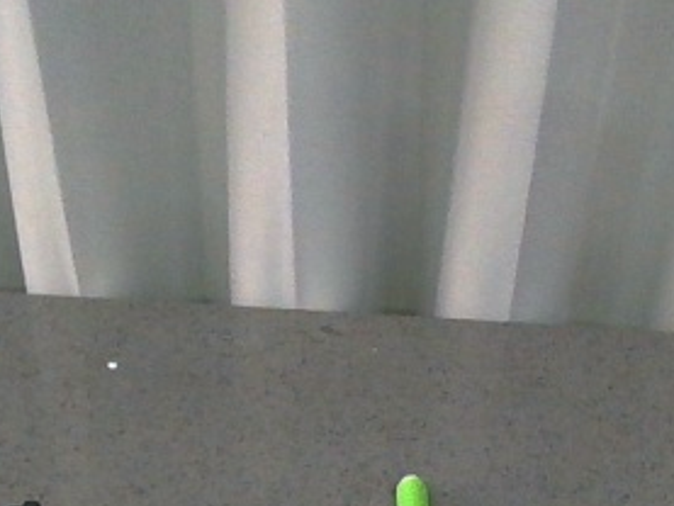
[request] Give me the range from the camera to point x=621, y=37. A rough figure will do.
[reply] 61 centimetres from the camera.
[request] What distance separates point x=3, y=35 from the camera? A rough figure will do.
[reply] I'd estimate 58 centimetres.
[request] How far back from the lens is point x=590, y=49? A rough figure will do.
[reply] Estimated at 60 centimetres.
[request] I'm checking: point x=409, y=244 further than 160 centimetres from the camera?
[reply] no
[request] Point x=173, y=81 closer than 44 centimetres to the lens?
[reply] no
